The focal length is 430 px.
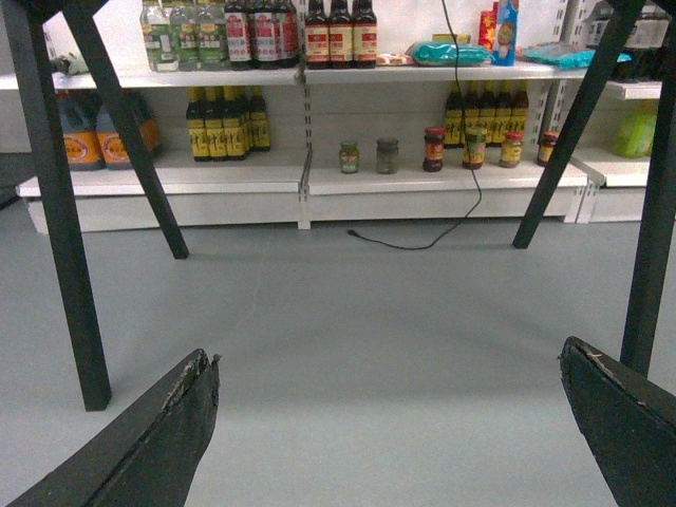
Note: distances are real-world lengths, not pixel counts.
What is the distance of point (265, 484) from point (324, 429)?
13.7 centimetres

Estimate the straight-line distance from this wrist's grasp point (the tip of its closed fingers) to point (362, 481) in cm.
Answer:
66.8

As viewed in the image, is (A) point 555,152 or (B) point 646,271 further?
(A) point 555,152

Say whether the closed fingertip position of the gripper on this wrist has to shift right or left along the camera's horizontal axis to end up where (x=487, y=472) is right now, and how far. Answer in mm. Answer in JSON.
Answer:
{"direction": "right", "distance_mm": 222}

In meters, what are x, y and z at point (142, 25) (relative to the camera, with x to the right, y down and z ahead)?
(-0.592, -0.689, 1.238)

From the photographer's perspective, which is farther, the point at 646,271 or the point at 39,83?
the point at 646,271

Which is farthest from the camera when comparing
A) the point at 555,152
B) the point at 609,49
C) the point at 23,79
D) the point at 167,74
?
the point at 167,74

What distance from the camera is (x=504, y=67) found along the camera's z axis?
4.152 feet

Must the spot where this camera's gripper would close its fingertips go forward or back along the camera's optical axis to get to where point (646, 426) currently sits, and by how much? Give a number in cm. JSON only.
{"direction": "back", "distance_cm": 2.4}

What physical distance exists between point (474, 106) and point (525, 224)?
1.843 feet

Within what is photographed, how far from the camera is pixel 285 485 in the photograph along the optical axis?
2.219 ft

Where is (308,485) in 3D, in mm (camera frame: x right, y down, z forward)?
(-59, 356, 676)

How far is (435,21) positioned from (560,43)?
1.404 feet

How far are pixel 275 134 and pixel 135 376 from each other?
108.0 centimetres

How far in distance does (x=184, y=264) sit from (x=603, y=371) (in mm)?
1279

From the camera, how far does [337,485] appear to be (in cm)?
67.6

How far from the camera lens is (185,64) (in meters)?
1.289

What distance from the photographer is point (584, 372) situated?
92 millimetres

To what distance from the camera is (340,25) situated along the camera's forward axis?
120.8cm

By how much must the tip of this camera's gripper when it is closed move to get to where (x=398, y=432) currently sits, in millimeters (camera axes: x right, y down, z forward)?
(85, 282, 659)

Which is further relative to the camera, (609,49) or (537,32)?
(537,32)

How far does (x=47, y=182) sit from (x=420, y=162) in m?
1.139

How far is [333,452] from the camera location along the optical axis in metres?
0.726

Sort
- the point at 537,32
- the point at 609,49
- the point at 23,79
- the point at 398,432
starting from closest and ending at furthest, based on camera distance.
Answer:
the point at 23,79 → the point at 398,432 → the point at 609,49 → the point at 537,32

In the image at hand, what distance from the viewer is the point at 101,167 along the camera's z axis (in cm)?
147.0

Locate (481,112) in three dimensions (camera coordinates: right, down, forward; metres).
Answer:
(0.498, -0.553, 1.570)

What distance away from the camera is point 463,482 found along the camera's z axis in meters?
0.678
